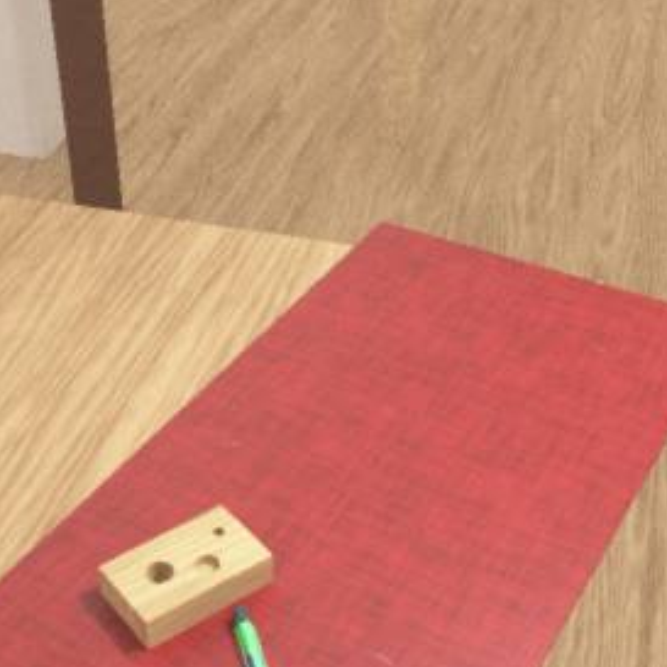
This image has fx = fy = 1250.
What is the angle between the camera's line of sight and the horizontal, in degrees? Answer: 35
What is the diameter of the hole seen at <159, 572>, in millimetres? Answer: 17
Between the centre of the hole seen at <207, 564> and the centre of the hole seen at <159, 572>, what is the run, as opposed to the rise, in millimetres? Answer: 26
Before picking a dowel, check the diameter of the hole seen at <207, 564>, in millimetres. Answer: 15
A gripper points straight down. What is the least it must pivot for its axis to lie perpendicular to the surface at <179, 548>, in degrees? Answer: 0
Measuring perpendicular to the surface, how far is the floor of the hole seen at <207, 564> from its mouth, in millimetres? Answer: 7
